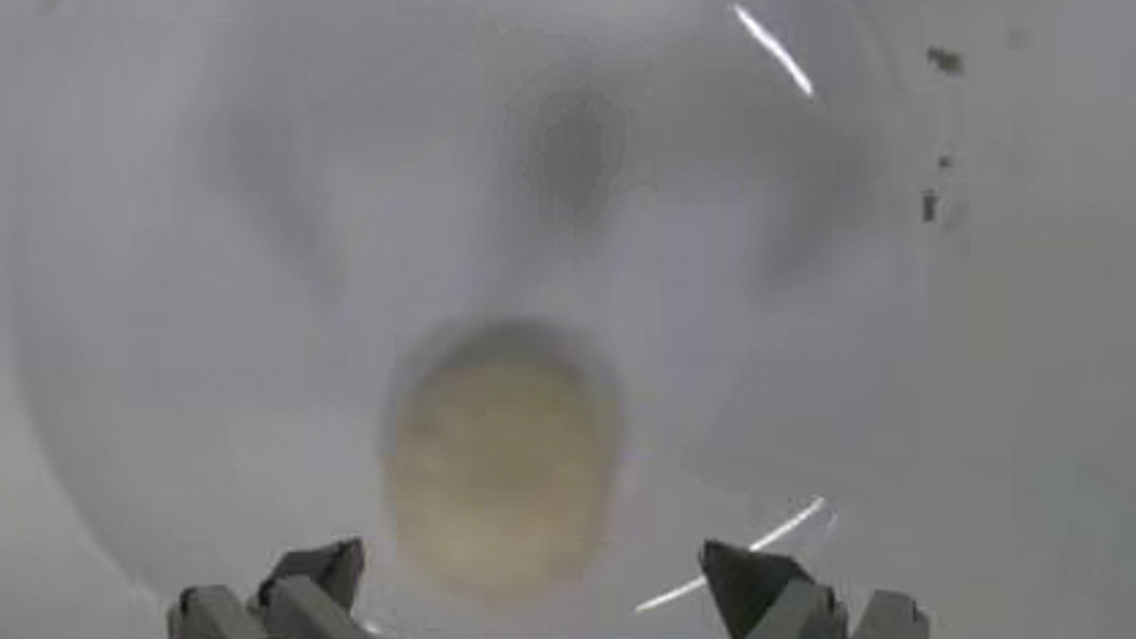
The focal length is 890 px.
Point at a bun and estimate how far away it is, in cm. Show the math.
Location: (498, 477)
Opposite edges: (500, 360), (500, 599)
Size in pixels = 599 - 360 = 239 px
Physical size ≈ 8.8 cm
Distance from the camera = focal length × physical size / size in pixels = 890 × 8.8 / 239 = 32.8 cm
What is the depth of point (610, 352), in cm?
32.7
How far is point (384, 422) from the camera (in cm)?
31.9
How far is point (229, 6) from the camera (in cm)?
29.9
